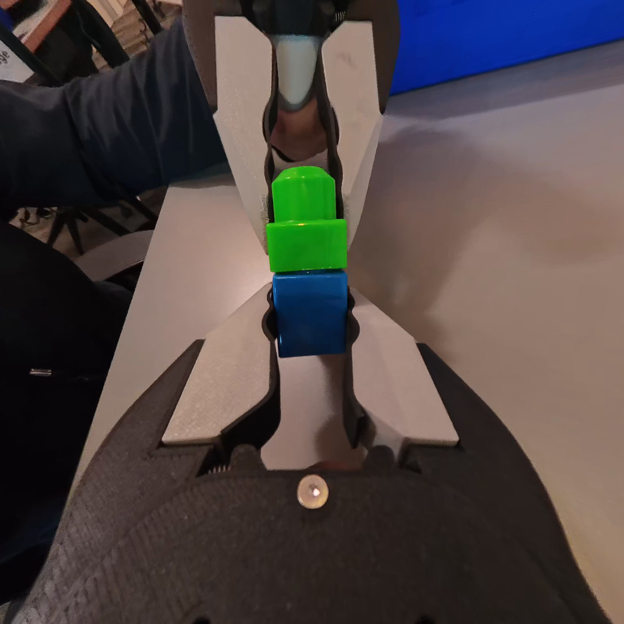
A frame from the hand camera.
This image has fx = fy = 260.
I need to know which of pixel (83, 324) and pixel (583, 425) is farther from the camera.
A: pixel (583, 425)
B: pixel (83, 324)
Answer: B
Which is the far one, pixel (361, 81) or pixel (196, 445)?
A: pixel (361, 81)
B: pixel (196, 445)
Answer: A
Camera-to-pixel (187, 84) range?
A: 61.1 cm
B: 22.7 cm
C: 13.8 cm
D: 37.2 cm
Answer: B
